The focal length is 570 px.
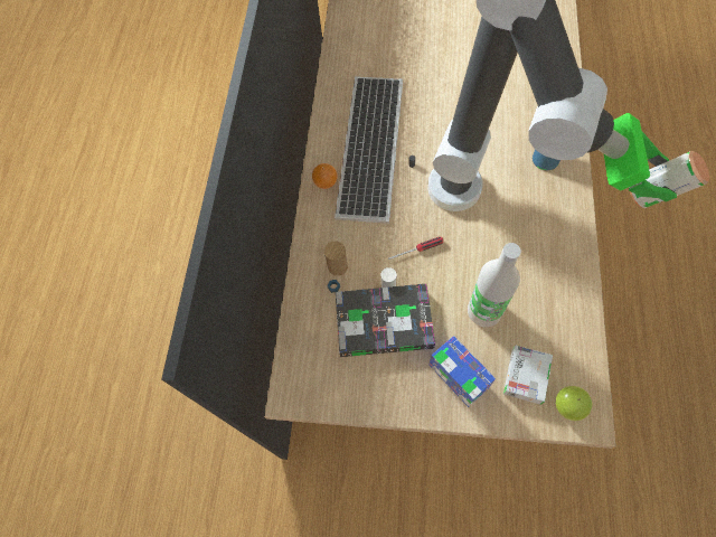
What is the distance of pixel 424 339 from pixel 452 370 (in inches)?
4.03

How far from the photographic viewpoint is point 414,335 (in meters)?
1.22

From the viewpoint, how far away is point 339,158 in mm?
1451

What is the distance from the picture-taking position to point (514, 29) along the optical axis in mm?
860

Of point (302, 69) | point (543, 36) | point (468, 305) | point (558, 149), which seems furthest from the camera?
point (302, 69)

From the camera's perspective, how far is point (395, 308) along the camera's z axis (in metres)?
1.24

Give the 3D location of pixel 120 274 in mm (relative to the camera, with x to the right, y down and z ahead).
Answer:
(-920, 24, 2223)

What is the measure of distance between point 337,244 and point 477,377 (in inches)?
15.99

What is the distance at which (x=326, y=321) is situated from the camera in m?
1.27

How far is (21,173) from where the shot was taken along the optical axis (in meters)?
2.44

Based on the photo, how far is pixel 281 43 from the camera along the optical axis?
1.45 metres

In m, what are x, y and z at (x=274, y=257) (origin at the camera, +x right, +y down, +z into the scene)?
(-0.222, -0.028, 1.531)

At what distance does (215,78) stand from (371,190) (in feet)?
5.10

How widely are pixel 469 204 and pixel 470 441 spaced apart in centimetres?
92.2

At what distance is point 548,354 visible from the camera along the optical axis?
1189 mm

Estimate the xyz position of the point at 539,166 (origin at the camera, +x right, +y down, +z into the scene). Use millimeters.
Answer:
(442, -249, 1398)

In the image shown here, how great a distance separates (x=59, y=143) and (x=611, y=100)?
2.39 meters

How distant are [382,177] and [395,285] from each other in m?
0.29

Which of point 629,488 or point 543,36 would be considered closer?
point 543,36

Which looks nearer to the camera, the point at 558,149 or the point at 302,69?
the point at 558,149

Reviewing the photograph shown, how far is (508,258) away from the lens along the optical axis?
99.2cm

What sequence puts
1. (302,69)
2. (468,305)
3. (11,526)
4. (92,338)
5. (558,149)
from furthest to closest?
(92,338) > (11,526) > (302,69) > (468,305) > (558,149)

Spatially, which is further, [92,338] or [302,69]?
[92,338]
